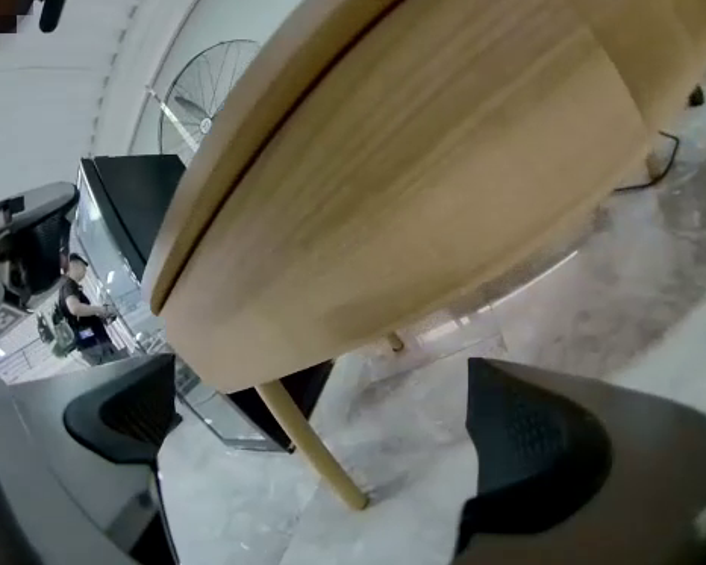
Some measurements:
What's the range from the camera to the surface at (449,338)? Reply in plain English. The surface at (449,338) appears at a camera distance of 60.6 cm.
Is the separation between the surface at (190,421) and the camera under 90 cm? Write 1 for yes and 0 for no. 0
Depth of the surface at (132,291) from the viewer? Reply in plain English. The distance from the camera to the surface at (132,291) is 45.1 cm.
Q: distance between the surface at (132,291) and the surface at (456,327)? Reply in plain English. The estimated distance from the surface at (456,327) to the surface at (132,291) is 89.0 cm.
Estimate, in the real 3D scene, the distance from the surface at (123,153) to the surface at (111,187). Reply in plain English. The direct distance between the surface at (123,153) and the surface at (111,187) works out to 230.9 cm.
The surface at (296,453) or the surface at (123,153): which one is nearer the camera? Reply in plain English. Of the surface at (296,453) and the surface at (123,153), the one in front from the camera's view is the surface at (296,453).
